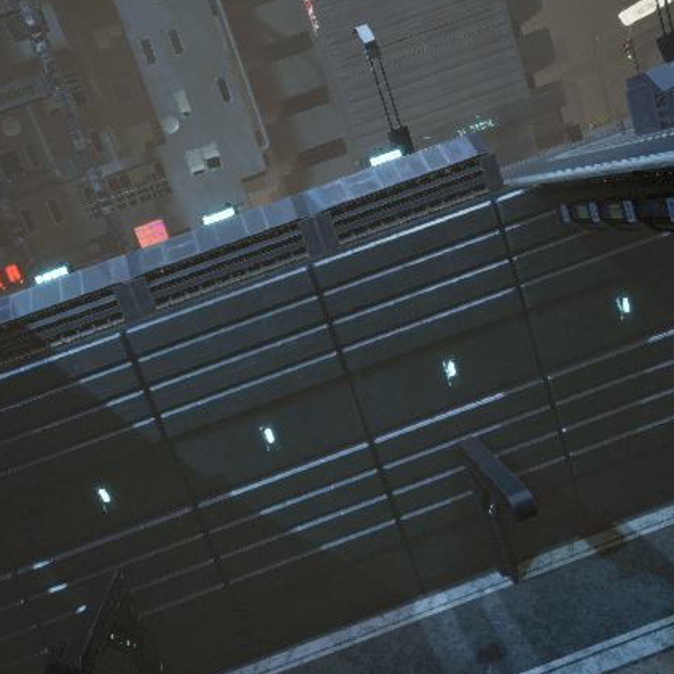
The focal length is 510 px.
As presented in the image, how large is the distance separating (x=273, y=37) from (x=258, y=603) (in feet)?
87.2

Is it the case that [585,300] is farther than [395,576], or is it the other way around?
[395,576]

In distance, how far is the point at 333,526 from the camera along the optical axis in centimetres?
1730

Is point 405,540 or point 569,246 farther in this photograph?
point 405,540

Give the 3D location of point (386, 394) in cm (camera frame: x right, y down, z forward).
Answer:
(152, 175, 1677)

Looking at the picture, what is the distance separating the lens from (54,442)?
15.3 meters

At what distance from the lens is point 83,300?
14.9 metres

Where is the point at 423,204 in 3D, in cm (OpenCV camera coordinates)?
(268, -425, 1607)

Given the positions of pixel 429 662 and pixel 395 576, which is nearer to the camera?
pixel 429 662

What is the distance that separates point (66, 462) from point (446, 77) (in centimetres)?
2409

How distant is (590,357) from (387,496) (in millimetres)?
8041

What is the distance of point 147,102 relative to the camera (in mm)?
28626

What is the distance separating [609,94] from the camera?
47036mm

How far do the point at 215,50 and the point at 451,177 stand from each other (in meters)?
16.5

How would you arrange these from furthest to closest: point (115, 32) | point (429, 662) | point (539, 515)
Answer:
point (115, 32), point (539, 515), point (429, 662)

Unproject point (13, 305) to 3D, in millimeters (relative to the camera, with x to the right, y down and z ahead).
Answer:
(-10000, -1010, 14974)

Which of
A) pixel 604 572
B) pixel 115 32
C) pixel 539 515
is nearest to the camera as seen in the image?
pixel 604 572

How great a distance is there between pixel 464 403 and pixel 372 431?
316 centimetres

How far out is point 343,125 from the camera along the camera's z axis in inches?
1067

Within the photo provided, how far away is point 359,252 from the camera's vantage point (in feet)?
50.5

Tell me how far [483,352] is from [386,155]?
7.26 meters

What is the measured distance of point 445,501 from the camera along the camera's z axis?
17.7 m

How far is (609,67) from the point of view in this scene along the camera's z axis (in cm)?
4582
